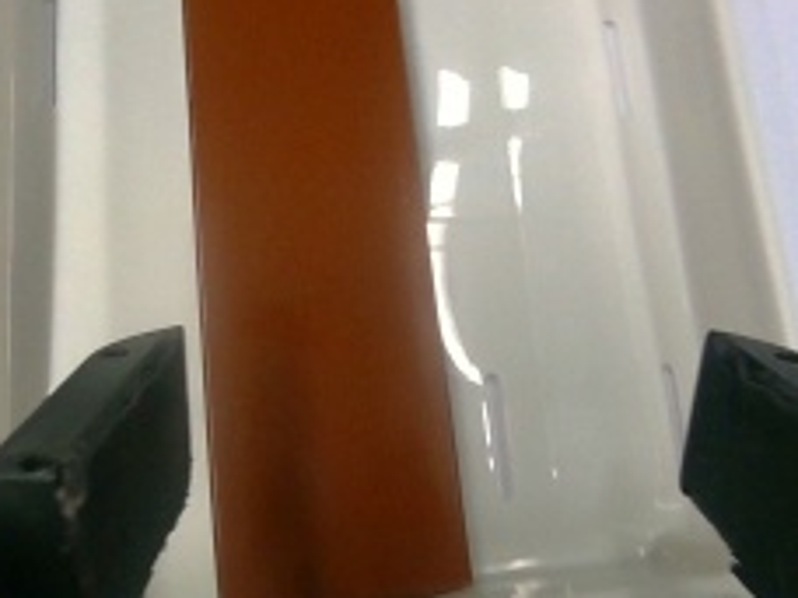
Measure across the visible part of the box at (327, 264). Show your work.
Physical size: about 4.6 cm
Opposite edges: (202, 275), (429, 256)
Size in the image = sqrt((429 - 202)^2 + (275 - 256)^2) = 228 px
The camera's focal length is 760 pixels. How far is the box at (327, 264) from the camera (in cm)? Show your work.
Depth = focal length * physical size / size in the image = 760 * 4.6 / 228 = 15.3 cm
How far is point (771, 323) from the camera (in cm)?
19.7
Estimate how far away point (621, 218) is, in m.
0.234
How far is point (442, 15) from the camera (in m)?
0.237
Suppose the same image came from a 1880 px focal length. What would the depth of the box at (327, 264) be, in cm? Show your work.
Depth = focal length * physical size / size in the image = 1880 * 4.6 / 228 = 37.9 cm
